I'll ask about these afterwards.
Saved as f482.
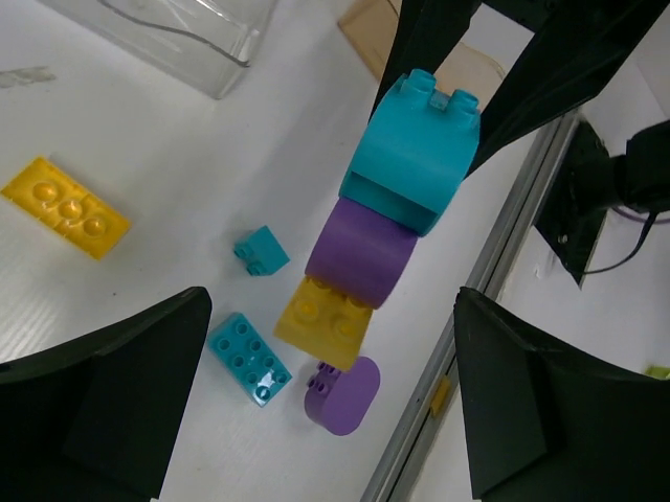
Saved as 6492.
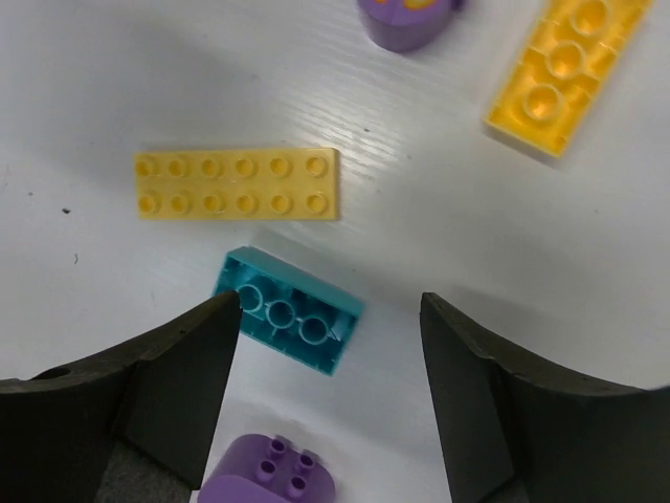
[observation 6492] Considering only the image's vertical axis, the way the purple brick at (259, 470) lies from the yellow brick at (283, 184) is down.
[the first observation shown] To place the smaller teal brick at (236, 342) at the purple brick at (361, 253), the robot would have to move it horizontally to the right in the image.
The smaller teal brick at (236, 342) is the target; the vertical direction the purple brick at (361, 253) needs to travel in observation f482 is down.
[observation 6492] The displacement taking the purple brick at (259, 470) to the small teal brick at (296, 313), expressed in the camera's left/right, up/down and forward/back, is 0.019 meters right, 0.074 meters up and 0.011 meters back.
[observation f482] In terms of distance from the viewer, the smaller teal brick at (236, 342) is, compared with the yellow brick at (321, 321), farther.
